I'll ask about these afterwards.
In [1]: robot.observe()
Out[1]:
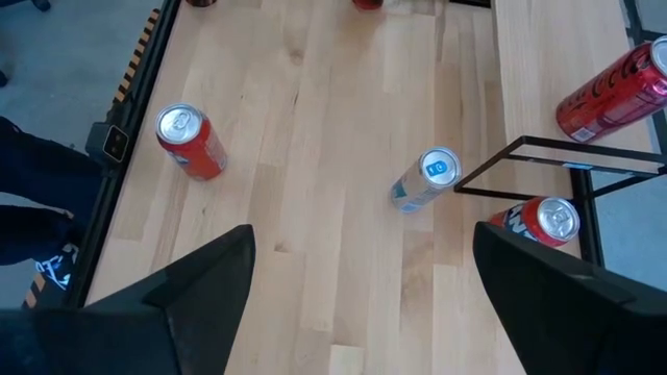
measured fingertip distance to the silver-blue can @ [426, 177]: 312 millimetres.
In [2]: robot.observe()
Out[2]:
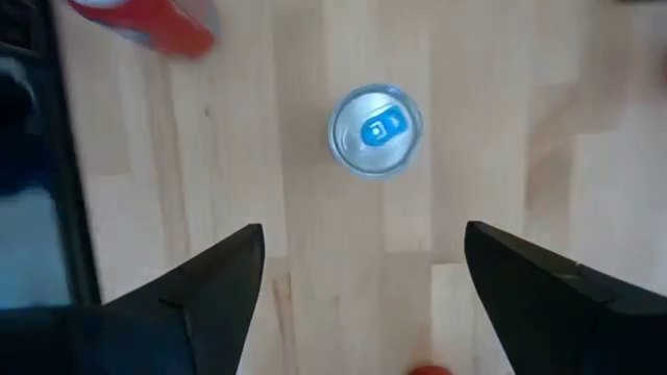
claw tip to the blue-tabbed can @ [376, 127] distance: 89 millimetres.
